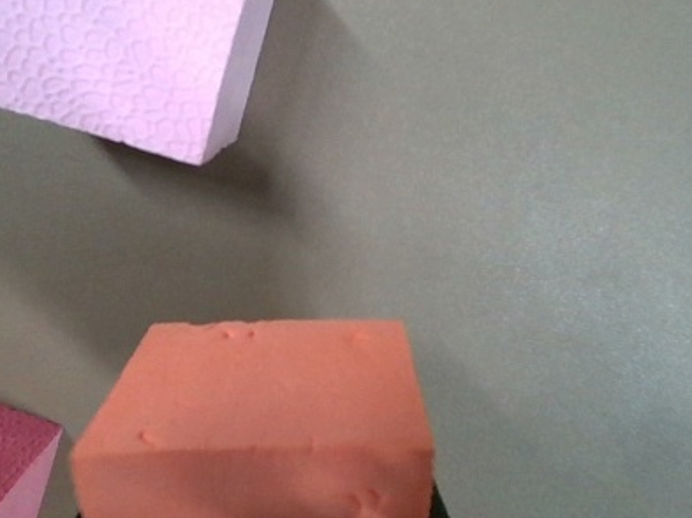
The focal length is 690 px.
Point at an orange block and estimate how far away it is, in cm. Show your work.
Position in the image: (254, 457)
Edge pixels: (78, 495), (430, 495)
Size in the image = 430 - 78 = 352 px
Actual size ~ 5.7 cm
Distance from the camera = focal length * actual size / size in the image = 690 * 5.7 / 352 = 11.2 cm
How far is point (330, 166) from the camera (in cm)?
21.7
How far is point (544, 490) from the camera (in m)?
0.24
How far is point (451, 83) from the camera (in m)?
0.21
